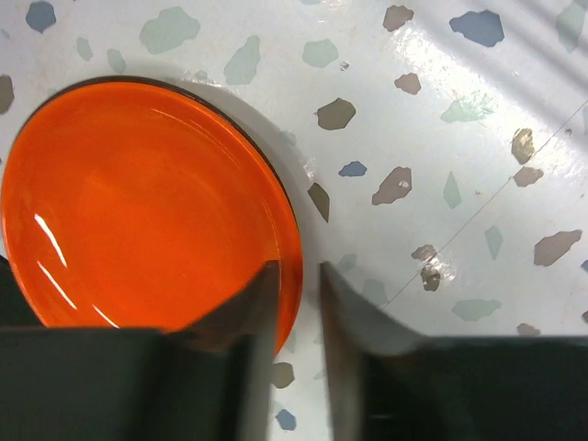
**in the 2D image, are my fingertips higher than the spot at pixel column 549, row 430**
yes

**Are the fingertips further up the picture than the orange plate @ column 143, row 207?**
no

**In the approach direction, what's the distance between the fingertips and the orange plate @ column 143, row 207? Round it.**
4 cm

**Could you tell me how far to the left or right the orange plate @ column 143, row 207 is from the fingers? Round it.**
left: 7 cm

